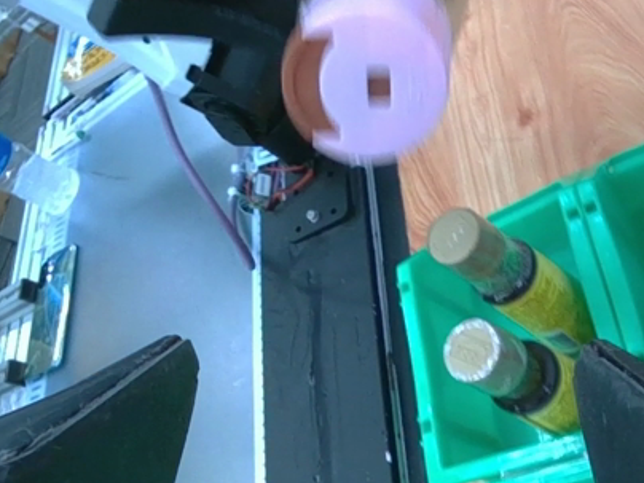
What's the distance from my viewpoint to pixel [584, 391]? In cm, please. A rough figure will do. 13
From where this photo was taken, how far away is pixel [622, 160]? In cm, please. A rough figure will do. 40
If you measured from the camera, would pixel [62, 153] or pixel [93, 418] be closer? pixel [93, 418]
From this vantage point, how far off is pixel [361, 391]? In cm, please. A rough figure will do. 52
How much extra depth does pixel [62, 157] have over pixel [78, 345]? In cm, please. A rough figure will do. 23
